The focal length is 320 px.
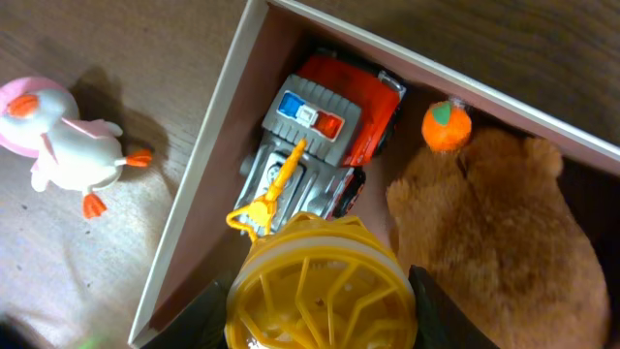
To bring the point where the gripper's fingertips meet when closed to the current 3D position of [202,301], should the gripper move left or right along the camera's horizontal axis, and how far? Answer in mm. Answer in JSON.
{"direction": "left", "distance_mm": 23}

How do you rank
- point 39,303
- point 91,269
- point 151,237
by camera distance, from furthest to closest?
point 39,303, point 91,269, point 151,237

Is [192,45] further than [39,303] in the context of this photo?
No

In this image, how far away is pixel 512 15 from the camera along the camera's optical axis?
168mm

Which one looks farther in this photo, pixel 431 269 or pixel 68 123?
pixel 68 123

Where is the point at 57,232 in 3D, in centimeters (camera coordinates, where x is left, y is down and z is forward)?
(25.6, 6.0, 31.9)

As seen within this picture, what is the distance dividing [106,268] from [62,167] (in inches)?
4.84

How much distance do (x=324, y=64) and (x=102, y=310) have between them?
33.1 cm

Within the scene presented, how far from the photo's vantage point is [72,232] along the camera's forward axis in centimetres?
31.2

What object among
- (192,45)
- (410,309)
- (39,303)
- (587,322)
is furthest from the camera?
(39,303)

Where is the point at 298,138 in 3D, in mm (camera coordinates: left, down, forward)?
(4, -16, 139)

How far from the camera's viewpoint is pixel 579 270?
0.106 meters

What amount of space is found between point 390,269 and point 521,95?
0.153 meters

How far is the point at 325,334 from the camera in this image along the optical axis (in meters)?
0.072

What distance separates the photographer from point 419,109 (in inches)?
7.45

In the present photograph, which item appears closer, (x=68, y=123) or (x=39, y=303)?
(x=68, y=123)

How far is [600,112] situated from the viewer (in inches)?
6.38

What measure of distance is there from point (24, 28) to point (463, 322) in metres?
0.403

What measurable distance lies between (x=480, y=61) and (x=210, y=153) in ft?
0.512

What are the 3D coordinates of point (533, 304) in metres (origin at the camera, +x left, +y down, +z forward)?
(-0.079, 0.046, 0.108)

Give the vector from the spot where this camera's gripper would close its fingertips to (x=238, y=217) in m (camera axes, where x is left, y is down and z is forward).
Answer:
(0.033, -0.013, 0.057)

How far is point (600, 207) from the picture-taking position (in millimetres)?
166

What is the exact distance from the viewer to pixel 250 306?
0.075m

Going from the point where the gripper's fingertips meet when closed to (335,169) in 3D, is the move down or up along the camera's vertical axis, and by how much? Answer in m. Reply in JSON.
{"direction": "up", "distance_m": 0.037}

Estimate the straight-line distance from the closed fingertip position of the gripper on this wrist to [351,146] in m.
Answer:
0.069

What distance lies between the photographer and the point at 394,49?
0.378ft

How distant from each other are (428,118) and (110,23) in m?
0.262
